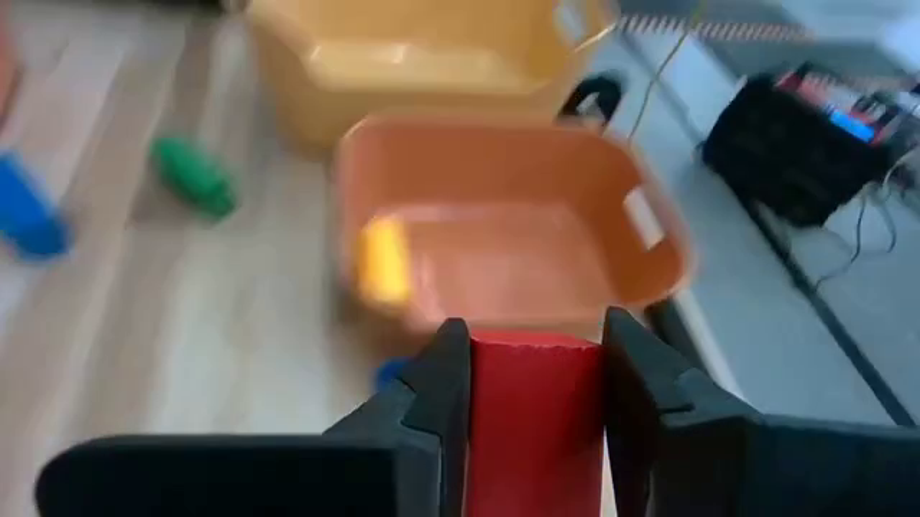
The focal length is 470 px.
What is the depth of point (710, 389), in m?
0.070
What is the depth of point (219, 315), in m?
0.284
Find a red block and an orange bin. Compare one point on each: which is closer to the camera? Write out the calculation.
Red block: at (538, 371), depth ≈ 9.4 cm
Orange bin: at (360, 56), depth ≈ 45.8 cm
Comparison: 9.4 < 45.8
Answer: red block
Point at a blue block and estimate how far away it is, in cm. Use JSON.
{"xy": [33, 229], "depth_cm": 26.8}
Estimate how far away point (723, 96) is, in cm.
232.4
